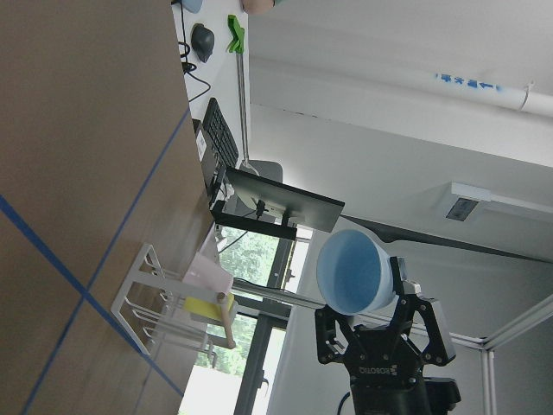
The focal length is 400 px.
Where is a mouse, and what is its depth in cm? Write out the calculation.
Pixel: (202, 42)
Edges: (202, 24), (202, 61)
Apparent size = 61 - 24 = 37 px
True size ≈ 9.3 cm
Depth = focal length × true size / apparent size = 400 × 9.3 / 37 = 100.5 cm
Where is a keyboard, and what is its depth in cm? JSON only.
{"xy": [213, 123], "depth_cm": 122.0}
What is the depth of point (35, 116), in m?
0.40
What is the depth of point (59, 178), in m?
0.46
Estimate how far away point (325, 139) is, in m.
2.50
